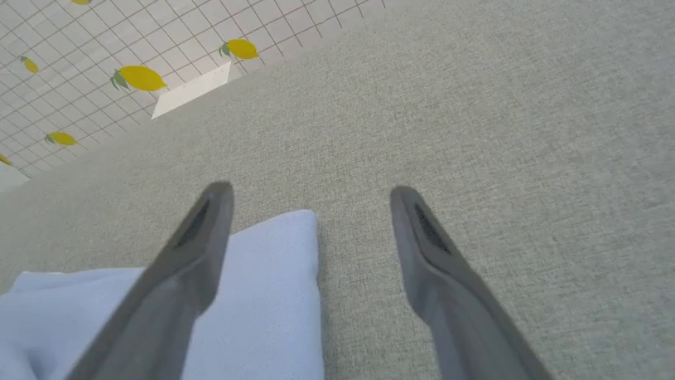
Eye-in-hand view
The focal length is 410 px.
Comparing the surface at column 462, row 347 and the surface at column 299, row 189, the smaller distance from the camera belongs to the surface at column 462, row 347.
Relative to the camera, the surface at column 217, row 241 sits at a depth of 9.0 centimetres.
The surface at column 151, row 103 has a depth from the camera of 99.2 centimetres.
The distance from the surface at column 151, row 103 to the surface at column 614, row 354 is 105.4 centimetres.
